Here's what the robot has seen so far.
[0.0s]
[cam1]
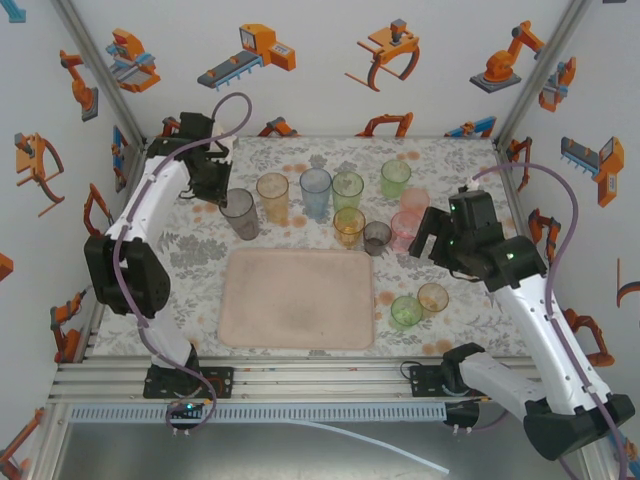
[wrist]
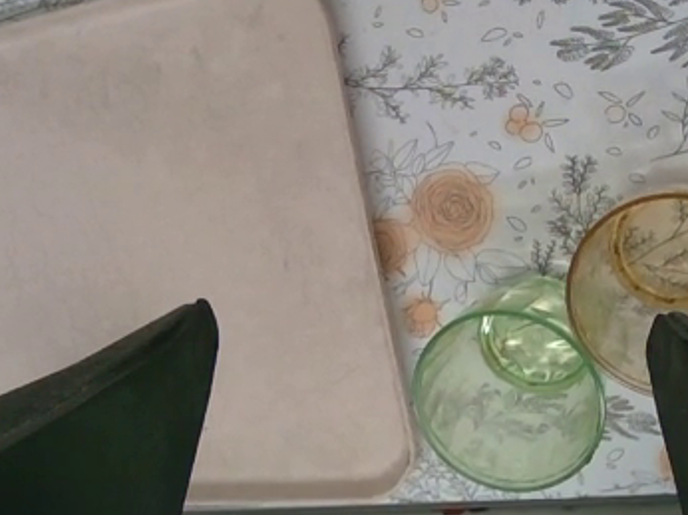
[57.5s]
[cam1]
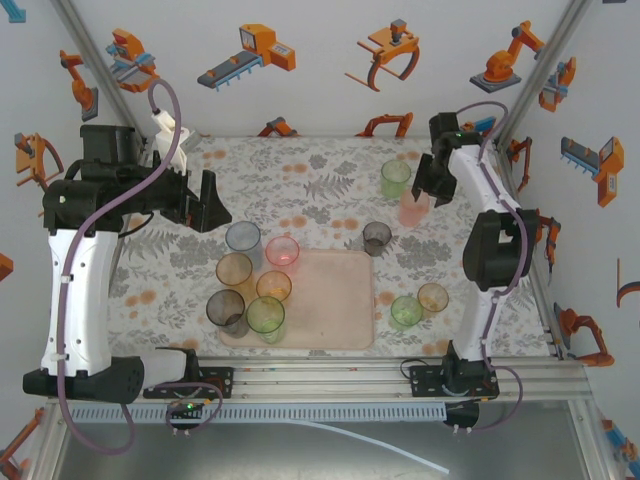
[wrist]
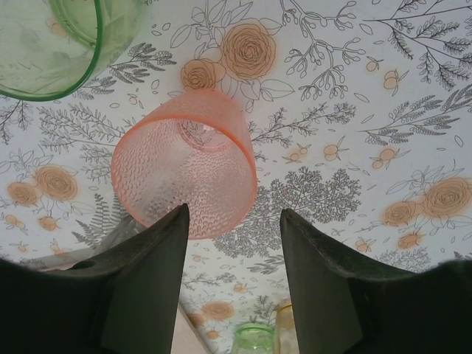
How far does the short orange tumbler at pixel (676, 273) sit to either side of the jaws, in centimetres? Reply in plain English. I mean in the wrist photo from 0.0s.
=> 10.4 centimetres to the right.
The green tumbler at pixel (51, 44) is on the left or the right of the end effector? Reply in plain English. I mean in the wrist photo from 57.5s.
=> Easy: left.
